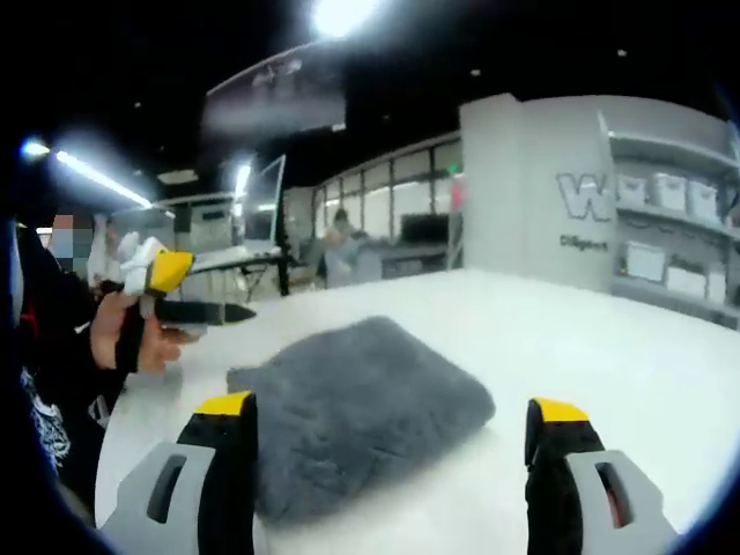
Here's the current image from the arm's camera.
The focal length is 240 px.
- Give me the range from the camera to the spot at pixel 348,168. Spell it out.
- Seventeen feet.
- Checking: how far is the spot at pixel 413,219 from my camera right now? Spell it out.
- Thirteen feet.
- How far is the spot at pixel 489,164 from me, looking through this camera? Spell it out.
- Eight feet.
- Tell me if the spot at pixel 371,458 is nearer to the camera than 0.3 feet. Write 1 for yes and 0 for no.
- 0
